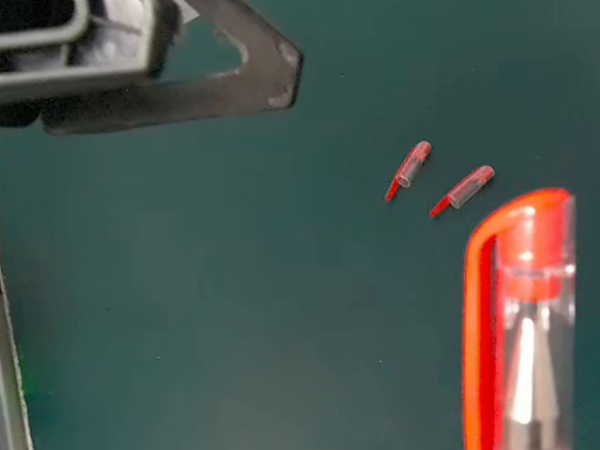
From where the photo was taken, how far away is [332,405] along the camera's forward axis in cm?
38.1

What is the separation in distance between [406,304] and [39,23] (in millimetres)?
277

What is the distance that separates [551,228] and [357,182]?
1.351ft

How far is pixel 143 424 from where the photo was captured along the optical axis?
432 mm

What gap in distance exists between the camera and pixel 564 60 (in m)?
0.470

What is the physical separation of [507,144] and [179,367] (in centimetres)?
26.0

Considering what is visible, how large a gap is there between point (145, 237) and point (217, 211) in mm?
56

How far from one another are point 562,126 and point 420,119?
0.373ft

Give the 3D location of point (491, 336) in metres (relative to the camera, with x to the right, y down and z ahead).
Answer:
(0.024, 0.013, 0.076)

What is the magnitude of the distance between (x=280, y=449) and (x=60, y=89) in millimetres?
273

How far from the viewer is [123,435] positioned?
17.05 inches

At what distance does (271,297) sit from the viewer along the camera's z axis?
1.474ft

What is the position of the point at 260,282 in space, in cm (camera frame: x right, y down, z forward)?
(-2.1, 3.7, 46.1)

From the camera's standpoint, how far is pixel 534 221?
7.2 cm

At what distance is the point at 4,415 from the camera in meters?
0.482

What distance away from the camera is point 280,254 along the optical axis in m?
0.470

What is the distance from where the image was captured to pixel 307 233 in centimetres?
47.1

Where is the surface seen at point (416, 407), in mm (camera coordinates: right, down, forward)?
(66, 96, 355)
